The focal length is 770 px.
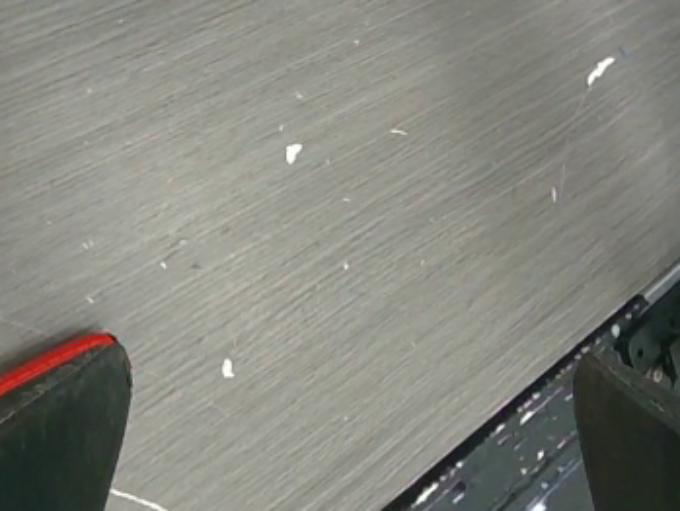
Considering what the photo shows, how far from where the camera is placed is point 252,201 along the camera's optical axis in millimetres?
357

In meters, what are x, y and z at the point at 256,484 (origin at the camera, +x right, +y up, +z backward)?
(-0.040, -0.109, -0.363)

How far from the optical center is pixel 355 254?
15.34 inches

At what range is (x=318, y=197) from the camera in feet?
1.236

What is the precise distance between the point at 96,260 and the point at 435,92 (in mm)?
201

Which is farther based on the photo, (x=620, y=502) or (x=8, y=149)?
(x=8, y=149)

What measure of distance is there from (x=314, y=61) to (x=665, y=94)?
285mm

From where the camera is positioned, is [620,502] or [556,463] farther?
[556,463]

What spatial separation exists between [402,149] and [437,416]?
148 millimetres

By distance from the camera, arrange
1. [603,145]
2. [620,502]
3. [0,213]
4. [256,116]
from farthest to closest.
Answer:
1. [603,145]
2. [256,116]
3. [0,213]
4. [620,502]

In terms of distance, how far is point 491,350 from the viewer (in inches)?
17.48

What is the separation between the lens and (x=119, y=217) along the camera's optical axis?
323mm

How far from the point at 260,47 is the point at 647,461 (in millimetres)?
289

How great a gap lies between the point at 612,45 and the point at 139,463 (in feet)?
1.258

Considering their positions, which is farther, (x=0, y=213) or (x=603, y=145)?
(x=603, y=145)

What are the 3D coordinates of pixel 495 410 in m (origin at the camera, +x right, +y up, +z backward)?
(0.092, -0.092, -0.448)

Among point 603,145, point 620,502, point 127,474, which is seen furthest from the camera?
point 603,145

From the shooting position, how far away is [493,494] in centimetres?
44.7

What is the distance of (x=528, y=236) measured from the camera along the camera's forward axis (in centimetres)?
45.8

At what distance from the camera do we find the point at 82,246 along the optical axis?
1.036ft

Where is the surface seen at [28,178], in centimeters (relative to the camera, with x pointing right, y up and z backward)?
(-12.2, 3.0, -30.3)

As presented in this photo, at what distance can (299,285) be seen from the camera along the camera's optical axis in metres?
0.372

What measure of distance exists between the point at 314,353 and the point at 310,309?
0.023 metres
